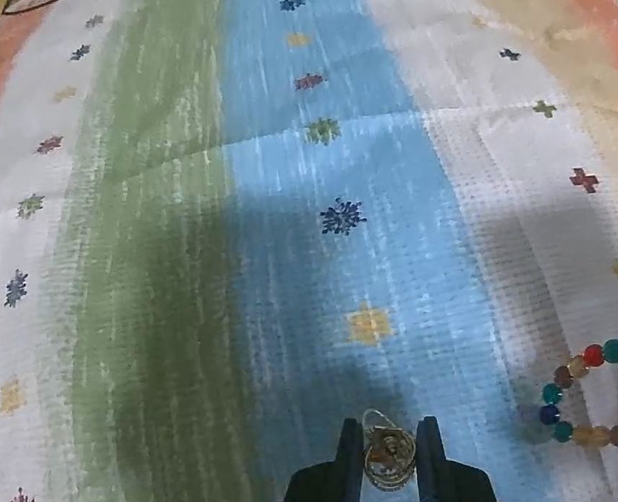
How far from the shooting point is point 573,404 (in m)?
0.166

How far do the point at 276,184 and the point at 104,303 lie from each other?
0.108m

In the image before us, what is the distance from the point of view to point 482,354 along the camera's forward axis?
183 mm

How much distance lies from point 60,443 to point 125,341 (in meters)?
0.059

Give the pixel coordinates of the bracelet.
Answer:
(584, 396)

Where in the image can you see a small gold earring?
[388, 461]

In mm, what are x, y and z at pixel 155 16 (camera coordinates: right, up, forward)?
(-148, 219, 353)

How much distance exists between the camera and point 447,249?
0.690 ft

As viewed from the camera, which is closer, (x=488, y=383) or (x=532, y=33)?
(x=488, y=383)

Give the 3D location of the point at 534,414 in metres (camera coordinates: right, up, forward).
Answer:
(0.098, -0.070, 0.166)

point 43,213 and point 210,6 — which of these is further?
point 210,6

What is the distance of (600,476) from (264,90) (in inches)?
11.50

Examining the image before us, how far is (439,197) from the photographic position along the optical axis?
0.225 meters

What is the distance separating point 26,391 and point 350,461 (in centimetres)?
18.1

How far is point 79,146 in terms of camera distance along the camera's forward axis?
0.891 ft

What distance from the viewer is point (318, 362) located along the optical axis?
18.7cm

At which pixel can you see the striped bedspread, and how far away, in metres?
(309, 175), 0.241 metres

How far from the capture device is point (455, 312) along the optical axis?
19.4 centimetres

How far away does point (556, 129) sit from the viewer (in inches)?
9.70

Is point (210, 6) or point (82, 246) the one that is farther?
point (210, 6)
